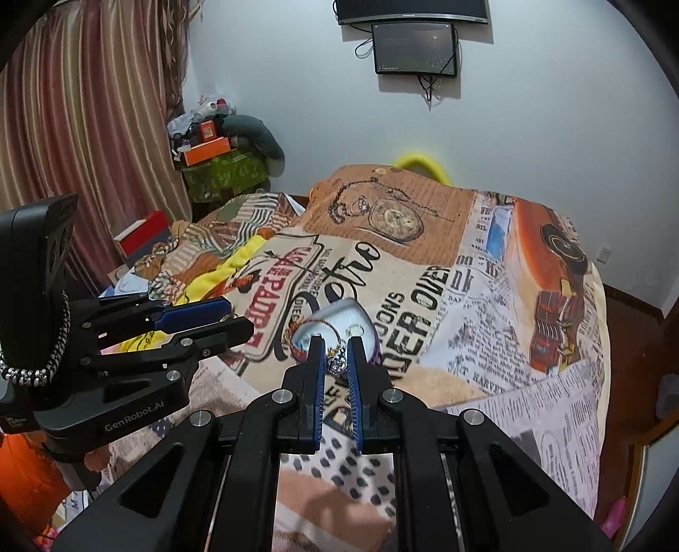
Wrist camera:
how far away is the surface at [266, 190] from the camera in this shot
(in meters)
1.809 m.
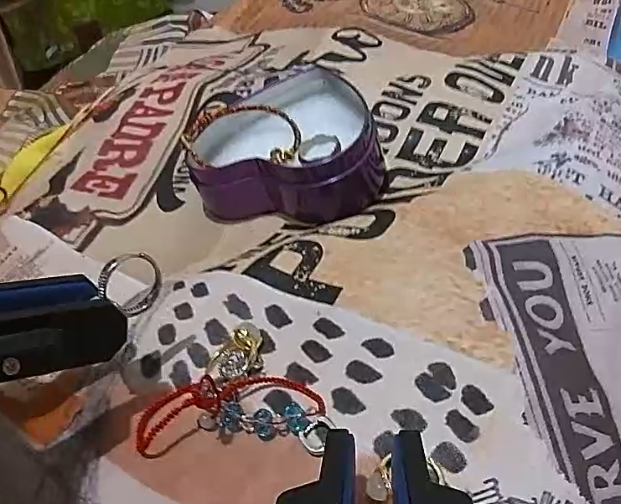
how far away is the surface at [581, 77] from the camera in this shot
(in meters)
0.347 m.
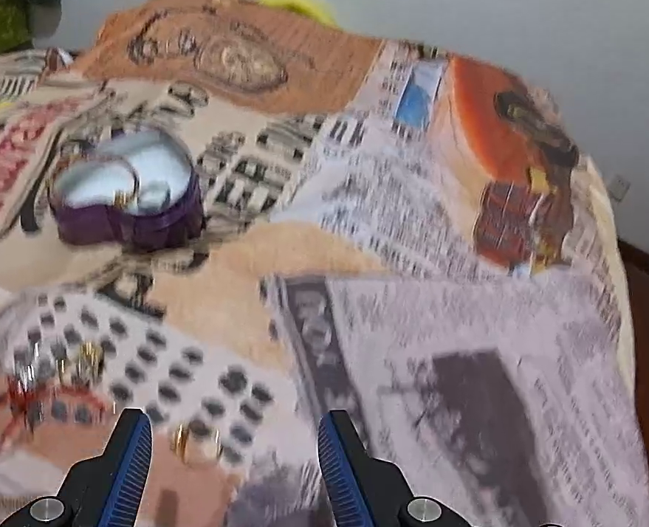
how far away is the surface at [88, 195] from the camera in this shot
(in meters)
0.262 m.
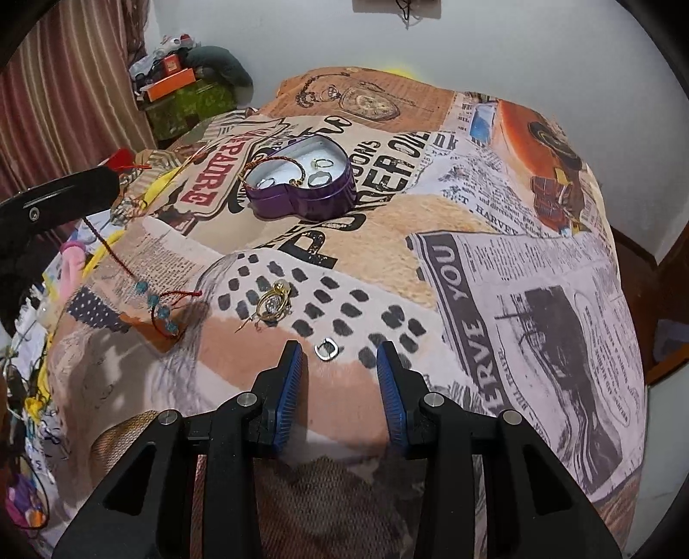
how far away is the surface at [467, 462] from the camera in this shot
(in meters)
0.050 m.
